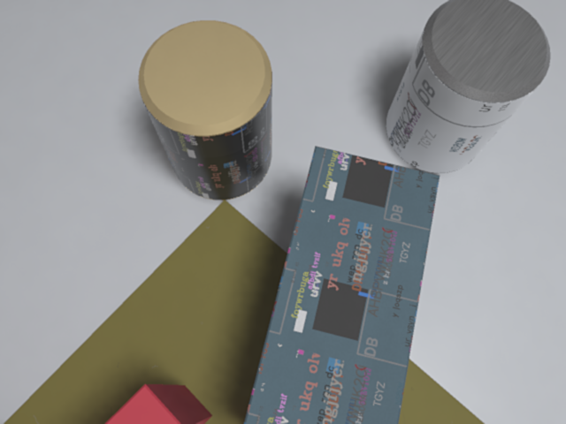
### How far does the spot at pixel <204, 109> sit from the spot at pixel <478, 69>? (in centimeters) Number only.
15.4

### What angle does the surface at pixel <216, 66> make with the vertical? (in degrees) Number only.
90

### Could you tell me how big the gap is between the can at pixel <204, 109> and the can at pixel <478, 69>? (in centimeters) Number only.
8.8

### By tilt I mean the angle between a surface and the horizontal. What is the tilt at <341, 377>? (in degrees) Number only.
0

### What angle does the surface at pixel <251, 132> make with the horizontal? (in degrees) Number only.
90

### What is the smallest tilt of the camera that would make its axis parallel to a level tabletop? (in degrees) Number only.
71

